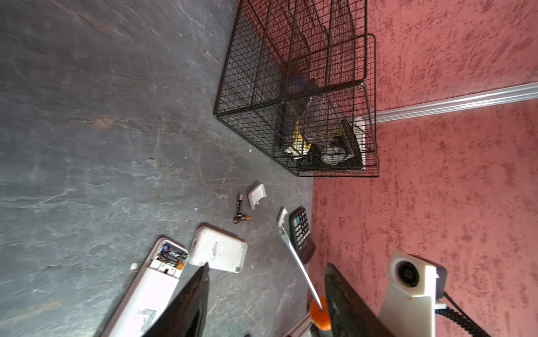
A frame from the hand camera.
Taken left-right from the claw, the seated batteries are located 128 millimeters left.
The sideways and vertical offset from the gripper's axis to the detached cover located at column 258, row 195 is 15 millimeters left and 173 millimeters down.
